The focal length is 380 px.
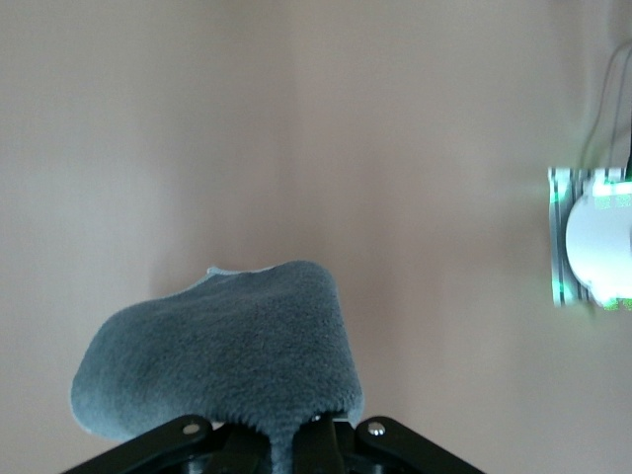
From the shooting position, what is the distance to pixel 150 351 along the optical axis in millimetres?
155

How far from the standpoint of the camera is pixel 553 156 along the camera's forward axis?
552mm

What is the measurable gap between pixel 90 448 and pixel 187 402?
11.62 inches

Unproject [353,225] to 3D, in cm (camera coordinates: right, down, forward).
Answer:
(3.8, -1.8, 43.5)

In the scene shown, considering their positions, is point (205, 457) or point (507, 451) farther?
point (507, 451)

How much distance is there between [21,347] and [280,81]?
1.140ft

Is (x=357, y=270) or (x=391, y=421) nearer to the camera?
(x=391, y=421)

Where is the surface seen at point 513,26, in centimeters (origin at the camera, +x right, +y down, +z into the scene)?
(27.2, -30.2, 53.2)

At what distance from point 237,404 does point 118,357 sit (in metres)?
0.08

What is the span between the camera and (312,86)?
42.3cm

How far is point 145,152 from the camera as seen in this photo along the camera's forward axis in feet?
1.18

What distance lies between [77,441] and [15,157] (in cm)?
25.2

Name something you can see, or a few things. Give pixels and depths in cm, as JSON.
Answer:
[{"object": "cloth", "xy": [223, 369], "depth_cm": 12.5}]

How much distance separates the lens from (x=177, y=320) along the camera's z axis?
160 mm

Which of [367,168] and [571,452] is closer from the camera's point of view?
[367,168]

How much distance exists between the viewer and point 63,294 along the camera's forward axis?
33.3cm

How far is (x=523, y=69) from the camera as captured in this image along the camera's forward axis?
53.7 centimetres

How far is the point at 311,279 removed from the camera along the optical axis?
0.553 feet
